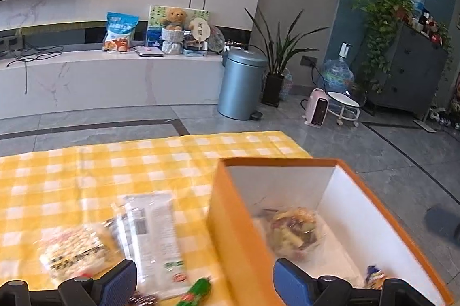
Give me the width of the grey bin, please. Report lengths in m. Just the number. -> 0.24
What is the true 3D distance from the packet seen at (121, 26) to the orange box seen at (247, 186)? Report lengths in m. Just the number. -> 1.65
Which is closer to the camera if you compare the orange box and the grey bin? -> orange box
